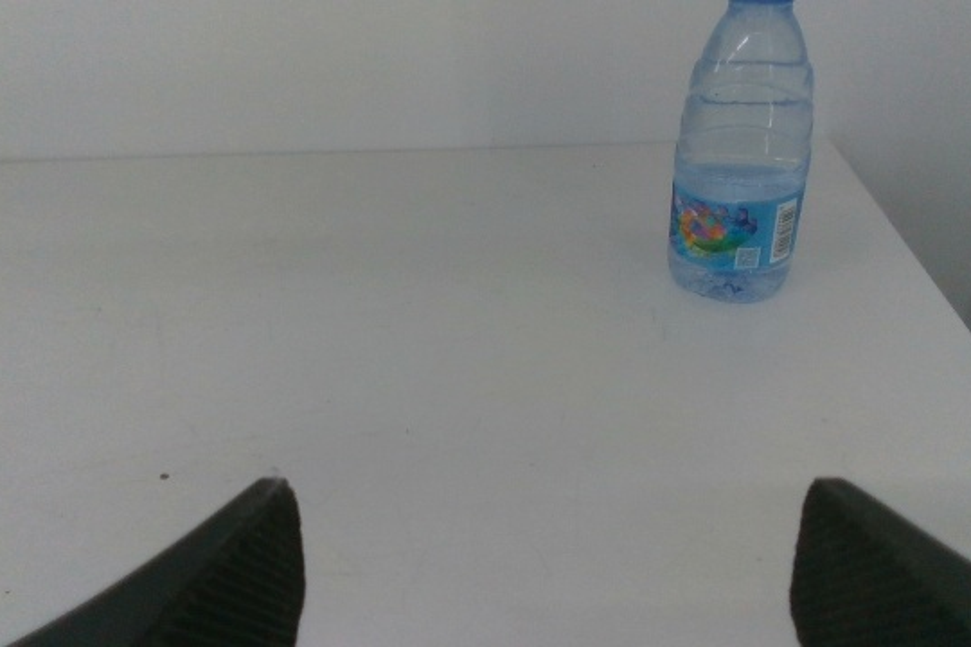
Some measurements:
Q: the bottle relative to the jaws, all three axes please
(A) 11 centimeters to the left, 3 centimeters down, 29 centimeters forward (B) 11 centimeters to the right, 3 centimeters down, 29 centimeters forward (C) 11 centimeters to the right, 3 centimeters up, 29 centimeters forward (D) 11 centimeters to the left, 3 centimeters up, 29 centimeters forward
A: (C) 11 centimeters to the right, 3 centimeters up, 29 centimeters forward
